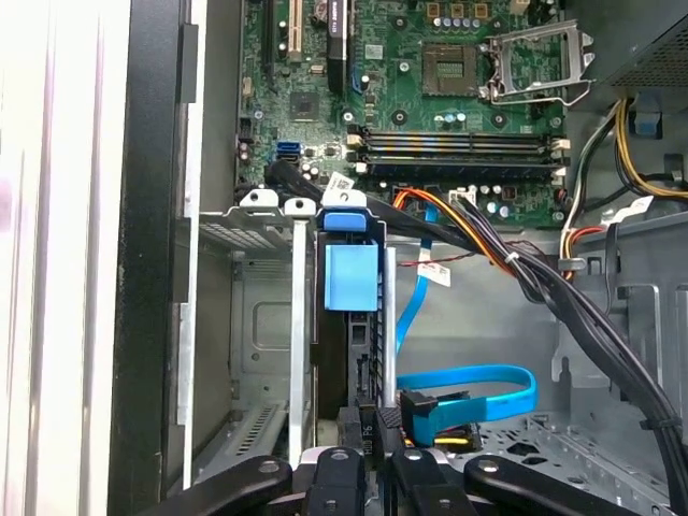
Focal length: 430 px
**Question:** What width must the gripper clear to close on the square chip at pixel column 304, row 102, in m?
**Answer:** About 0.021 m, judging by the image.

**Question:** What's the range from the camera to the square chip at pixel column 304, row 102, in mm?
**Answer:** Around 318 mm.

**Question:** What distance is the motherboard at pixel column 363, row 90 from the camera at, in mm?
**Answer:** Close to 320 mm.

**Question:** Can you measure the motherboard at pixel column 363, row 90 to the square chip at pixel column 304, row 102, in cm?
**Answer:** That's roughly 4.5 cm.

